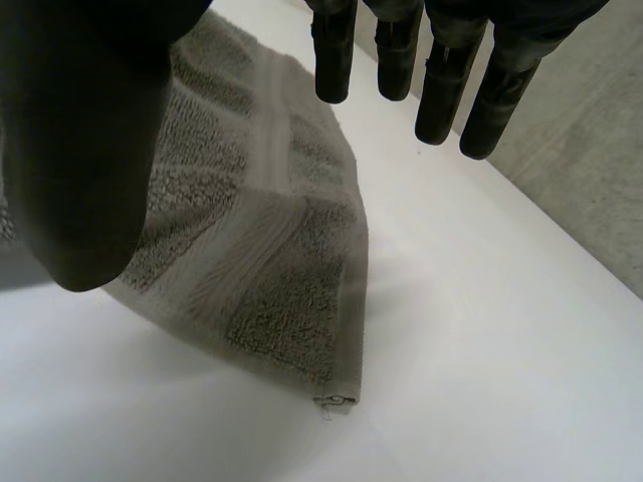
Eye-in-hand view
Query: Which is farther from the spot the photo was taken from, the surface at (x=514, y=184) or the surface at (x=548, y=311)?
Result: surface at (x=514, y=184)
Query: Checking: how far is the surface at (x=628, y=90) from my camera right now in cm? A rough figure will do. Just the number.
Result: 53
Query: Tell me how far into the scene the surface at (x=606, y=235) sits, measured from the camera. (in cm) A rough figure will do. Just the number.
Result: 56
